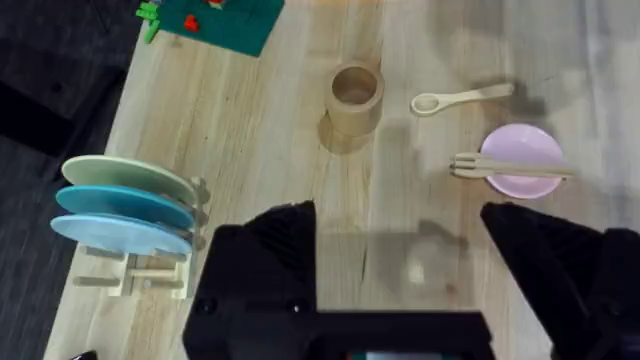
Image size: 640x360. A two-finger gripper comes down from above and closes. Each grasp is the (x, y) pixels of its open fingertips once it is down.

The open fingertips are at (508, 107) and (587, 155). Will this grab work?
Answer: No

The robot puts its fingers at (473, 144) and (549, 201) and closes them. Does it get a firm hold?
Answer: Yes

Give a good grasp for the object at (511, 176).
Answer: [[481, 134], [541, 204]]

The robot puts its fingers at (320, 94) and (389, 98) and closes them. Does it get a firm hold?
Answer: Yes

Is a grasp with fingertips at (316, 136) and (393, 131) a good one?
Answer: No

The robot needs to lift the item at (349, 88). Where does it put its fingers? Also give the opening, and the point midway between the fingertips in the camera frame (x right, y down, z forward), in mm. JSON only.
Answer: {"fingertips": [[316, 101], [391, 98]], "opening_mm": 78, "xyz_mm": [39, -88, 383]}

